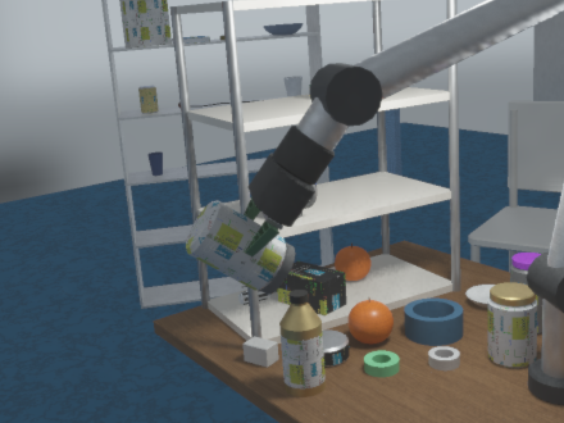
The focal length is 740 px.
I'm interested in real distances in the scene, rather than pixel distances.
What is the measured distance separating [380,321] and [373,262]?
419mm

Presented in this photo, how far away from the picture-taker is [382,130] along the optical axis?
1.69 metres

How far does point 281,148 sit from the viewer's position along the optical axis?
37.14 inches

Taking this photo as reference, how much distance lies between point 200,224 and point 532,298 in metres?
0.58

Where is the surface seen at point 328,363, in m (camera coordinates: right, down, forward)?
(0.081, 0.261, 1.278)

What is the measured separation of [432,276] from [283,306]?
346 millimetres

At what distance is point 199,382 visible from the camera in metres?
2.57

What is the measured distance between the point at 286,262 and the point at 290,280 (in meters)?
0.53

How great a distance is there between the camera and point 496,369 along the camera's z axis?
1.23 metres

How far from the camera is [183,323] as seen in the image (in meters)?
1.51

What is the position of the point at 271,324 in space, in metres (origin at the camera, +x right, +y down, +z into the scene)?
(-0.021, 0.219, 1.434)

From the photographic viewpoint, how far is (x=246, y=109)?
1425 millimetres

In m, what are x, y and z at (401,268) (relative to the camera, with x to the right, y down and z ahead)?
(0.272, 0.129, 1.678)

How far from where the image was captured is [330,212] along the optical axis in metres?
1.43

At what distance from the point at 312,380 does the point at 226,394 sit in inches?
53.48

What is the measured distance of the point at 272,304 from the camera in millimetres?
1532

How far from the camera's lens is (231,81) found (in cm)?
122.8
